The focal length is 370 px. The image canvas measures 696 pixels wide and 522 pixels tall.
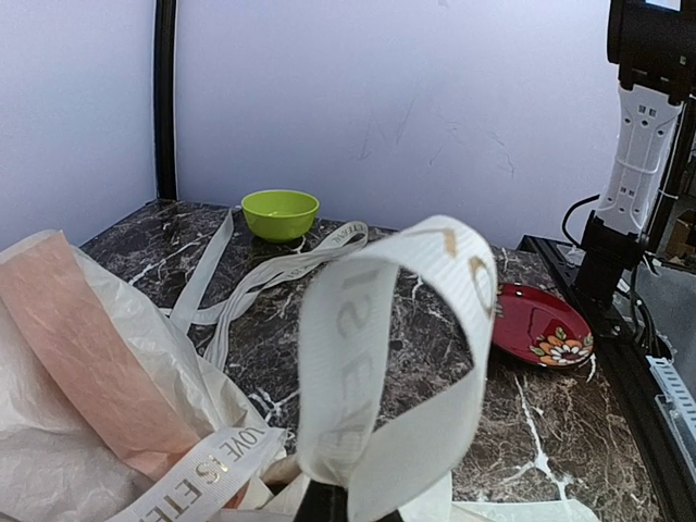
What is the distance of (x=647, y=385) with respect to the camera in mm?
301

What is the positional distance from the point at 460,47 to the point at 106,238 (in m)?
0.646

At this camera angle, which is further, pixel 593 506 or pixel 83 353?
pixel 593 506

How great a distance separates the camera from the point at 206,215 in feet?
1.966

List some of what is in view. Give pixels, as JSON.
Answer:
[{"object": "ribbon", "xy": [381, 359]}]

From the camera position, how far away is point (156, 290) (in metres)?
0.398

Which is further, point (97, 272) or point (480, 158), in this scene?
point (480, 158)

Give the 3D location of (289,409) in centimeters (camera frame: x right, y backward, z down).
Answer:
(-3.9, -27.8, 11.6)

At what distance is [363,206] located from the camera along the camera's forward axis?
0.687 m

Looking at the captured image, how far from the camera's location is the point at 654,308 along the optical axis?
448 millimetres

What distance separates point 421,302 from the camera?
42.8cm

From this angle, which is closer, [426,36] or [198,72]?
[426,36]

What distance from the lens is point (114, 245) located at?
484mm

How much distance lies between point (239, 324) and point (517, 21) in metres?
0.623

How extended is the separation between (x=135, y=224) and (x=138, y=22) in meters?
0.375

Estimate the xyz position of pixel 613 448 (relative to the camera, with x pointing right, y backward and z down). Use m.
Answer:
(0.243, -0.238, 0.164)

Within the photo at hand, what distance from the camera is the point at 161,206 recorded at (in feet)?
2.055

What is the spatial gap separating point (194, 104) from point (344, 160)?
31.9 cm
